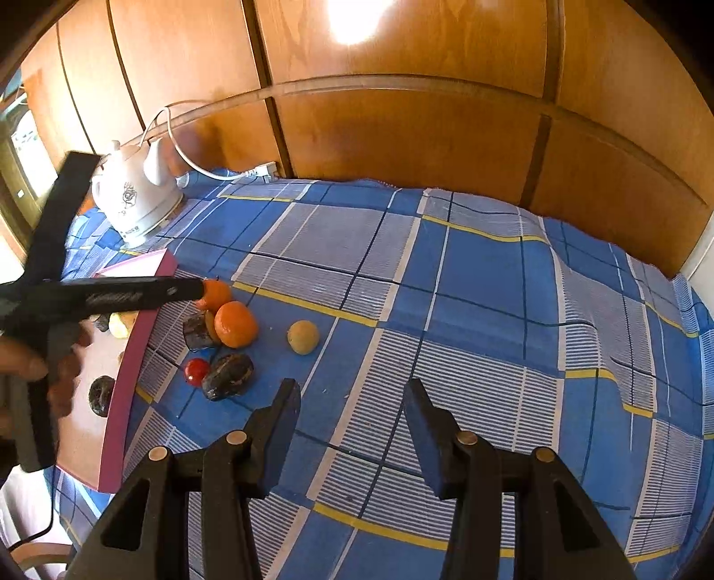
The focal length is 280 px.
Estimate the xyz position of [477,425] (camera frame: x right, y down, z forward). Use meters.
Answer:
(0.095, 0.086, 0.179)

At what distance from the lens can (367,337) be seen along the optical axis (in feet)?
0.77

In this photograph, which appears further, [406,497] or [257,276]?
[257,276]

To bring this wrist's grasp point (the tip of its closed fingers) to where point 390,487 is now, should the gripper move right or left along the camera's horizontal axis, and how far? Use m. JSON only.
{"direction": "right", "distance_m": 0.026}

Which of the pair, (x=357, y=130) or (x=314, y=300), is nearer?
(x=314, y=300)

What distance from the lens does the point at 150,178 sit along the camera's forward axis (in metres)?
0.32

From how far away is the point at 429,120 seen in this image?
0.934ft

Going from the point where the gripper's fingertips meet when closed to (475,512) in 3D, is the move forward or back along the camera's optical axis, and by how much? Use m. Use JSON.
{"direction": "back", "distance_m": 0.083}

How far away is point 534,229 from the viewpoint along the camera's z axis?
27.3cm

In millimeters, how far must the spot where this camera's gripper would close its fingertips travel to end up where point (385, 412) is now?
80

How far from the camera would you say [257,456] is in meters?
0.07

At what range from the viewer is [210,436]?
0.19 meters

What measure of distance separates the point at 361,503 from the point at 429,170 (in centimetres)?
40.0

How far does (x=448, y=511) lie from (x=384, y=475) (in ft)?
0.18

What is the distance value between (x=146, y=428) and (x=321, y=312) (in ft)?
0.70

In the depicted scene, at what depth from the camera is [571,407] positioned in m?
0.17

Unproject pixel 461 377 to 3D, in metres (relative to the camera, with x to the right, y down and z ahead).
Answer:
(0.088, 0.053, 0.203)

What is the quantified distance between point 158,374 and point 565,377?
1.282 feet

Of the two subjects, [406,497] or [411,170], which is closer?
[406,497]

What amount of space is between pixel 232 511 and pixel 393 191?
0.38 meters

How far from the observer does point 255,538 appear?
0.459ft

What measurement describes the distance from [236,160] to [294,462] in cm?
50.7

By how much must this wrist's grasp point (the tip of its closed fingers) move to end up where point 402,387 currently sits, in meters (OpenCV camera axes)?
(0.038, 0.022, 0.076)

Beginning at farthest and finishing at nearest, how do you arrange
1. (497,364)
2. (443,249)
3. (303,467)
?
1. (443,249)
2. (497,364)
3. (303,467)

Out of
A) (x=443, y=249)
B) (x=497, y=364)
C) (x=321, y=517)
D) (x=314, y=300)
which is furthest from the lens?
(x=443, y=249)

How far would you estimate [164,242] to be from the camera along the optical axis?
359 mm

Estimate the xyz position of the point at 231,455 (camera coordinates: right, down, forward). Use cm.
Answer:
(-3.5, 4.1, 6.6)
